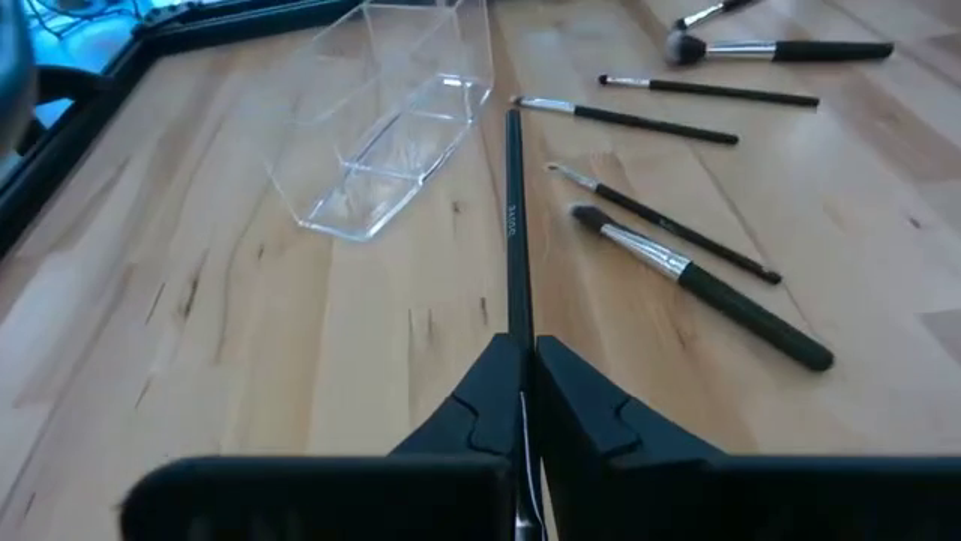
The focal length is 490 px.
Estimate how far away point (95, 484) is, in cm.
20.5
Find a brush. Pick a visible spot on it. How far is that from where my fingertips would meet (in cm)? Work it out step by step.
Where the fingertips would meet: pixel (528, 360), depth ≈ 11.0 cm
Brush: pixel (796, 344), depth ≈ 19.9 cm
Ahead = object depth − fingertip depth = 19.9 − 11.0 = 8.9 cm
Right of the fingertips ≈ 11.9 cm
Down from the fingertips ≈ 1.0 cm
Distance = √(ahead² + right² + down²) = √(8.9² + 11.9² + 1.0²) = 14.9 cm
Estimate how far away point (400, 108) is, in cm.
37.3
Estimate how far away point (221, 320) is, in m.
0.26
